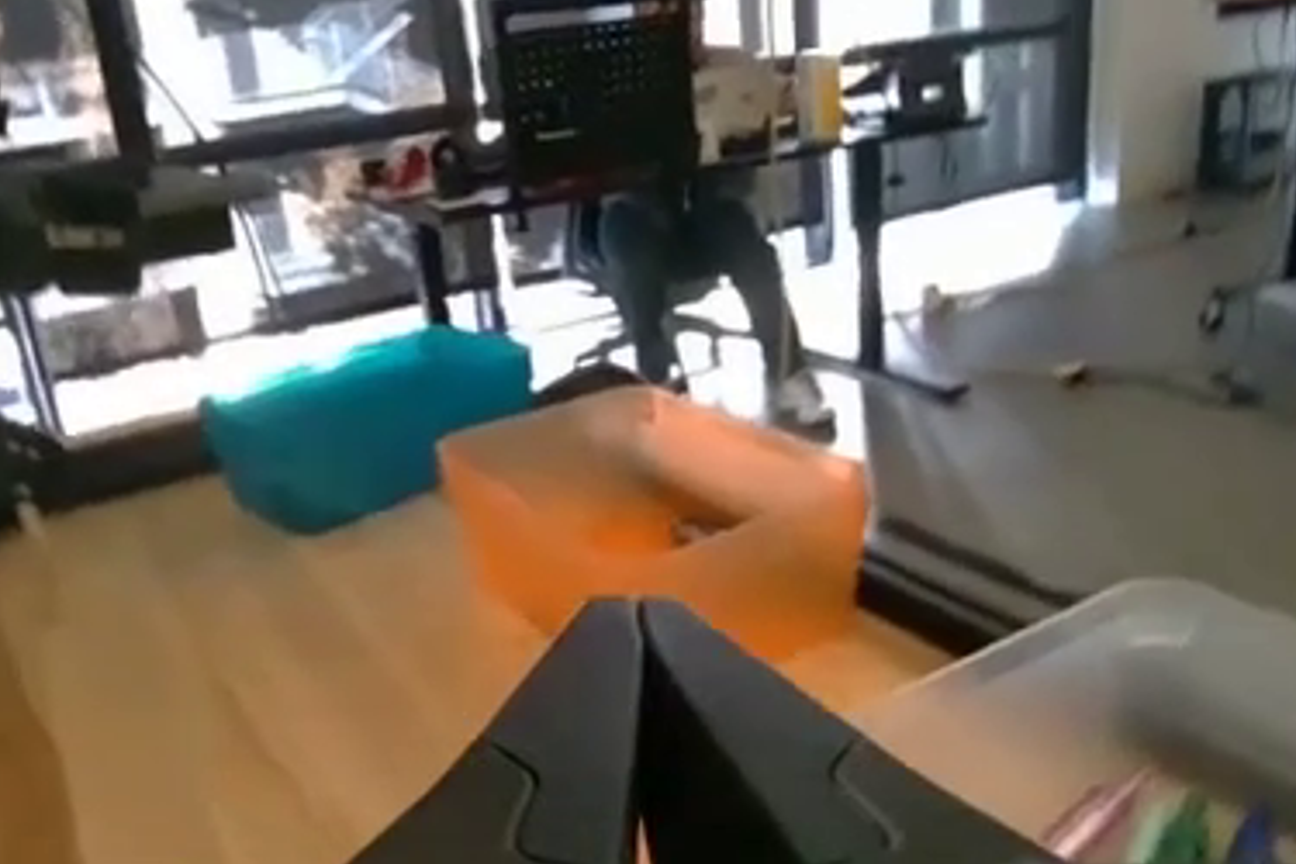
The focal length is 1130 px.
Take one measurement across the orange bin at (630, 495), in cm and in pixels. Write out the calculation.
Real size ≈ 19.2 cm
Edges: (448, 491), (863, 542)
Apparent size = √((863 - 448)² + (542 - 491)²) = 418 px
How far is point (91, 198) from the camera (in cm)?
56.9
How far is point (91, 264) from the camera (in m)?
0.571
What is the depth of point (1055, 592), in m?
2.164
